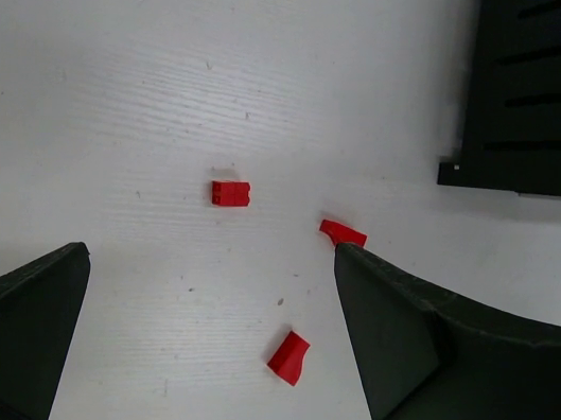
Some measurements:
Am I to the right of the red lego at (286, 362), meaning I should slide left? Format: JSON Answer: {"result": false}
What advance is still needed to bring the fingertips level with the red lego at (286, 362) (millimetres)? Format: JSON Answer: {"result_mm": 19}
